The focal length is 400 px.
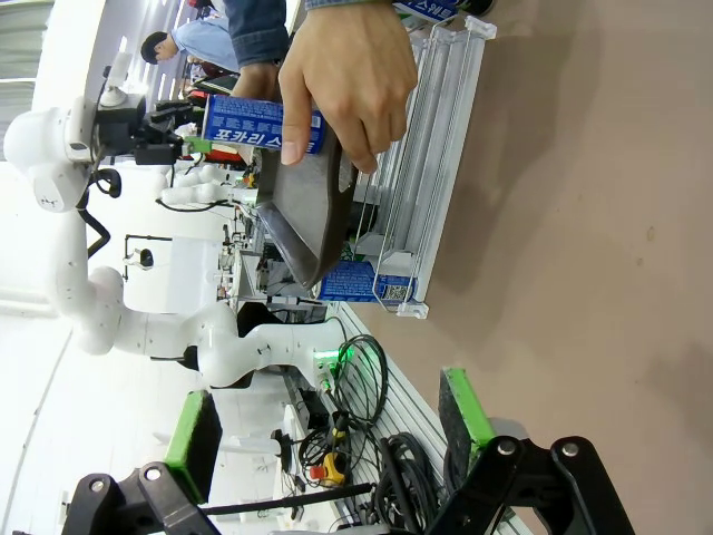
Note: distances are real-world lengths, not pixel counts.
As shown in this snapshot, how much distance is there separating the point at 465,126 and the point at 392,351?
331 millimetres

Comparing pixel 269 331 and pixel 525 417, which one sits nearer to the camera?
pixel 525 417

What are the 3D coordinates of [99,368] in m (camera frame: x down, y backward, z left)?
(0.880, -3.246, 2.456)

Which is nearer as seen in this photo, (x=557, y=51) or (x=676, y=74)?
(x=676, y=74)

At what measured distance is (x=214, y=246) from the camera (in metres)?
2.867

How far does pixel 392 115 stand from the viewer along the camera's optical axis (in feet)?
1.040

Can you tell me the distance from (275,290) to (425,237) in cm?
326.9

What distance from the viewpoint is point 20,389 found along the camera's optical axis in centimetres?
260.4

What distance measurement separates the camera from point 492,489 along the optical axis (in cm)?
8.3

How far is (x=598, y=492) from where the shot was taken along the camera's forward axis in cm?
7.5

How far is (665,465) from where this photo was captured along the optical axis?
0.207 meters

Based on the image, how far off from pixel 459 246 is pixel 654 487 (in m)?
0.332

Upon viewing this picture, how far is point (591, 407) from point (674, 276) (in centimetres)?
12.5

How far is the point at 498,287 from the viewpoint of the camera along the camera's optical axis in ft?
1.307

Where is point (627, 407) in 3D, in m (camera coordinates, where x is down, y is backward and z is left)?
(0.100, -0.249, -0.205)

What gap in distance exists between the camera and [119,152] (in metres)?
0.498

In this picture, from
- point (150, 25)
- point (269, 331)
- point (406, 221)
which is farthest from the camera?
point (150, 25)

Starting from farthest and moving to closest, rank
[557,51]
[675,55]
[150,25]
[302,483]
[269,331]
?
[150,25] > [302,483] > [269,331] > [557,51] > [675,55]

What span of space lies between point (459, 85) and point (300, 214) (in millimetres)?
280

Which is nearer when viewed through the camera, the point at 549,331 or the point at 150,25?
the point at 549,331

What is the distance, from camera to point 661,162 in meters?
0.234

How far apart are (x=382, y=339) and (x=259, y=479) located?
2466mm

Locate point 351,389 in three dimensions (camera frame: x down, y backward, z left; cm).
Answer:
(30.3, -105.2, 1.7)
